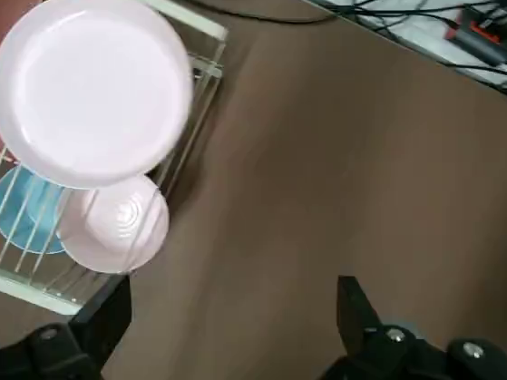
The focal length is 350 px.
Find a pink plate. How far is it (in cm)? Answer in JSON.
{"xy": [116, 220], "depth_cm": 41.3}
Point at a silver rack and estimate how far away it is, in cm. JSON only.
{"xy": [200, 81], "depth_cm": 51.5}
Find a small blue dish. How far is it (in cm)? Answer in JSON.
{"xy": [24, 208], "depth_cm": 41.9}
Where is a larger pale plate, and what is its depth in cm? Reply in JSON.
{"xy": [90, 91], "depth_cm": 33.7}
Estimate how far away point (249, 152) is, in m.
0.527
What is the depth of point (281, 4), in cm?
52.5
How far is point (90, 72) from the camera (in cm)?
33.7
